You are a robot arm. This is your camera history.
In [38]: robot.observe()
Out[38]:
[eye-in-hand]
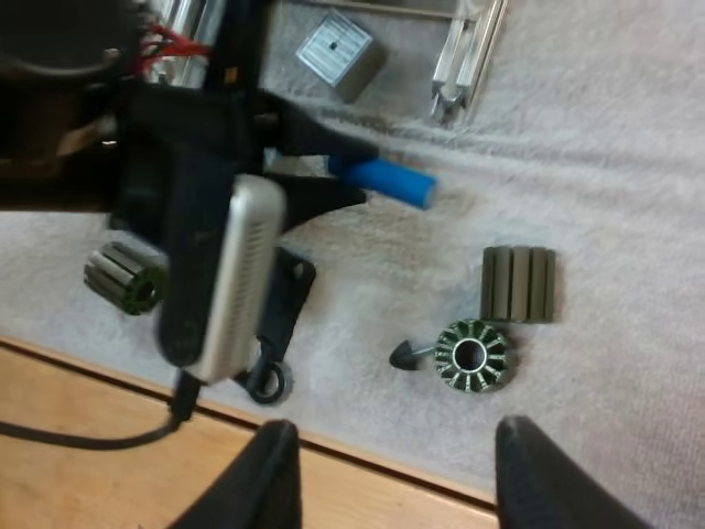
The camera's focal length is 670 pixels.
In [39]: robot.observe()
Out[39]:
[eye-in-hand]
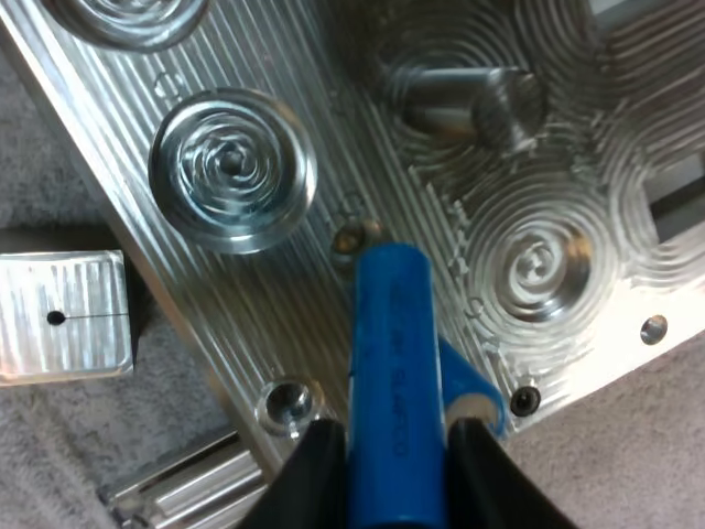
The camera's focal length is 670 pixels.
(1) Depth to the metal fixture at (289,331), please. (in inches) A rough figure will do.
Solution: about 7 inches
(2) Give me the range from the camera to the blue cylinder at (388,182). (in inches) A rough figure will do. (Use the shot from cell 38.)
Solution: about 14 inches
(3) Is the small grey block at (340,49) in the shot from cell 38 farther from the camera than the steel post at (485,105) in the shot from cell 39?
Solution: yes
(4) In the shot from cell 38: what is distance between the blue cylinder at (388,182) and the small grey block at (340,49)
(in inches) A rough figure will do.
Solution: about 5 inches
